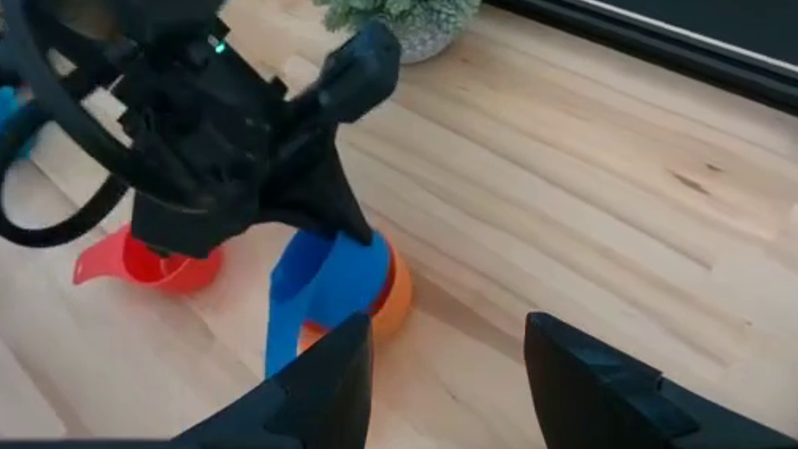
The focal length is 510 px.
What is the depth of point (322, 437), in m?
0.064
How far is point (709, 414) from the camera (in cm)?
6.4
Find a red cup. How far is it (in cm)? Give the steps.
Location: (119, 257)
Edge pixels: (82, 253), (219, 266)
Span in the image = sqrt((219 - 82)**2 + (266 - 253)**2) = 138 px
Physical span ~ 12.2 cm
Depth = focal length * physical span / span in the image = 510 * 12.2 / 138 = 45.1 cm
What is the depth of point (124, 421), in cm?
41.9
